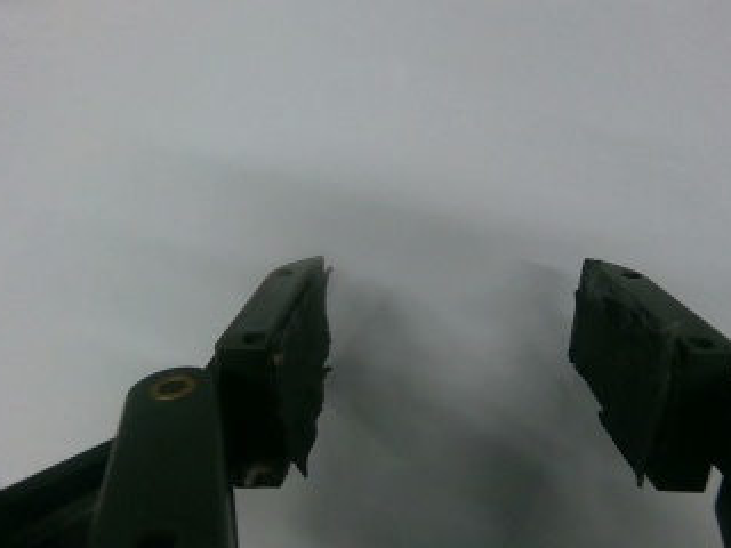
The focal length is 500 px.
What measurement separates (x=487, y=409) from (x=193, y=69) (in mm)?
129

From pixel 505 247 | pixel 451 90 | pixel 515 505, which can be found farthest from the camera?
pixel 451 90

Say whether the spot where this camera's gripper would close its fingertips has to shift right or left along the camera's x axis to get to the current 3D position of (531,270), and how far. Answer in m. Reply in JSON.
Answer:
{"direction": "right", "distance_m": 0.026}

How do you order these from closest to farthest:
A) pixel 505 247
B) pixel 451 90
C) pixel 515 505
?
1. pixel 515 505
2. pixel 505 247
3. pixel 451 90

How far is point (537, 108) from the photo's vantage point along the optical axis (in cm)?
14.6

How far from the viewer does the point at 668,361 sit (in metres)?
0.066

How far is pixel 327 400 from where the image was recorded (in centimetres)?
11.3

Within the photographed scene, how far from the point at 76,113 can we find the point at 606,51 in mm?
163

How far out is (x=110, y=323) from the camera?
12.1 centimetres

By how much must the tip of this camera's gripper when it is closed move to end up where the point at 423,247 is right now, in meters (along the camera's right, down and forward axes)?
(-0.002, -0.013, 0.016)

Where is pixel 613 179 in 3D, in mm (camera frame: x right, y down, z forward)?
(70, -27, 135)

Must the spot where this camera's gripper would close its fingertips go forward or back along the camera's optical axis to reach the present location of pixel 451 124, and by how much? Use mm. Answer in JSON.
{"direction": "forward", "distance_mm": 32}

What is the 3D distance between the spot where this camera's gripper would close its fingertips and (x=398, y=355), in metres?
0.016

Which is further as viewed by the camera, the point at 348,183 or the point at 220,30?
the point at 220,30

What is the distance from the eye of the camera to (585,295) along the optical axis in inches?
3.58

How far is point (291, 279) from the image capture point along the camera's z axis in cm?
8.8

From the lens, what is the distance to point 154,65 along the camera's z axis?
0.507 feet

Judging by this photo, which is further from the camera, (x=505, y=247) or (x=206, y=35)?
(x=206, y=35)

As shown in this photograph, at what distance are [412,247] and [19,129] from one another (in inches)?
4.52

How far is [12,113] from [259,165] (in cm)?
7.3

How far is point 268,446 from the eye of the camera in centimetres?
7.2

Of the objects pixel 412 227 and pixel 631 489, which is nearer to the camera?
pixel 631 489

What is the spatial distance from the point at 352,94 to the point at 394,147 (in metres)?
0.023

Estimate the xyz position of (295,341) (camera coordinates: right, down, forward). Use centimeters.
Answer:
(-1.1, 1.0, 7.8)

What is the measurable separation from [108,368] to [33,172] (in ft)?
0.203

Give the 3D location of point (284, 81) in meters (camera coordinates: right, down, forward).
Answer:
(-0.024, -0.058, 0.151)

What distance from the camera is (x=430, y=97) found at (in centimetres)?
14.8
